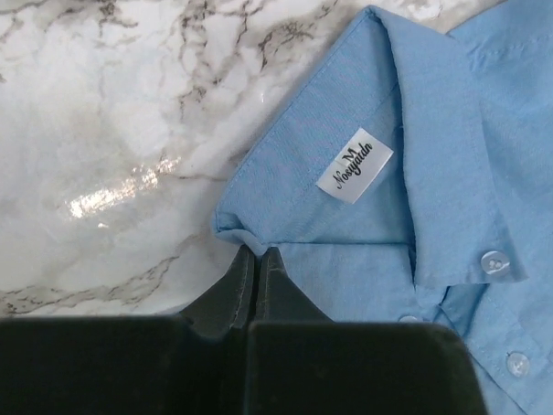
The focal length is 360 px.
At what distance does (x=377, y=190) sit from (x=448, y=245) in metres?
0.041

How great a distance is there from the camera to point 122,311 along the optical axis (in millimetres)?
166

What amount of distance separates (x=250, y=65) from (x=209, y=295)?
4.06 inches

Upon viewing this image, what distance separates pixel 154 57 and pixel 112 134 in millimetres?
36

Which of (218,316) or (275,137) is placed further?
(275,137)

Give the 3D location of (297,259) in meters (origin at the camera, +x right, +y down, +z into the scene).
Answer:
(0.010, 0.024, 0.164)

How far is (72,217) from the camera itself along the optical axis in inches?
6.02

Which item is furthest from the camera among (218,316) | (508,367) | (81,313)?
(508,367)

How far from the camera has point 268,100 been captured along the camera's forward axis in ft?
0.515

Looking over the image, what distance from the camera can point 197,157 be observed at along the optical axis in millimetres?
157

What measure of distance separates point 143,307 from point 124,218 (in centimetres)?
4.4

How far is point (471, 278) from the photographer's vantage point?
16.5 centimetres

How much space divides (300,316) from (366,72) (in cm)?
11.9

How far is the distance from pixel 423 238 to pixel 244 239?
0.081 metres

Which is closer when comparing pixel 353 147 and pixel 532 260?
pixel 353 147

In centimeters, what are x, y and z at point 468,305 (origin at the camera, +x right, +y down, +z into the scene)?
(9.8, 5.0, 18.0)

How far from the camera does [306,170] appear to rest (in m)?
0.159

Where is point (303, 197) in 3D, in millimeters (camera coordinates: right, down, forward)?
(12, -4, 160)

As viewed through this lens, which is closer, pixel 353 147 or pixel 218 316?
pixel 218 316

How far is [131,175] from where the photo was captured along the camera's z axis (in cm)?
15.3

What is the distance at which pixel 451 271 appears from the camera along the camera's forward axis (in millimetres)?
164

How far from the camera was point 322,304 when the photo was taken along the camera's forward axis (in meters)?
0.164

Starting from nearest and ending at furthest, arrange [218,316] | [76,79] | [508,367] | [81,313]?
[218,316] → [76,79] → [81,313] → [508,367]
